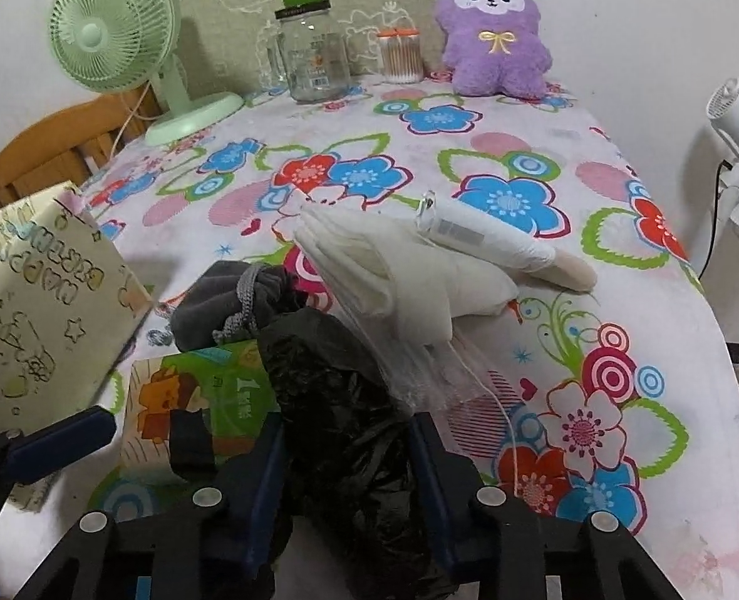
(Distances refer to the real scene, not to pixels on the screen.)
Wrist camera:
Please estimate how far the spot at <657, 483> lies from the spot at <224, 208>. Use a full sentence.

The direct distance between the spot at <657, 483> and the spot at <224, 208> works out to 32.9 cm.

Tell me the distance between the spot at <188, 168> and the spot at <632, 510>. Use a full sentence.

From the spot at <188, 168> to the spot at <632, 510> it is 46.3 cm.

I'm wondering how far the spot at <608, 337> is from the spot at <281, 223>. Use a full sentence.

The estimated distance from the spot at <608, 337> to the spot at <281, 223> is 21.2 cm.

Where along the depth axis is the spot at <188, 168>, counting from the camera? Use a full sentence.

The spot at <188, 168> lies at roughly 37.8 cm from the camera.

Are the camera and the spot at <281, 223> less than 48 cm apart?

Yes

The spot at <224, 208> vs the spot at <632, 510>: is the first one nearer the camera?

No

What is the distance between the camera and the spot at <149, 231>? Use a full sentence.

The spot at <149, 231> is at a depth of 29.2 cm.

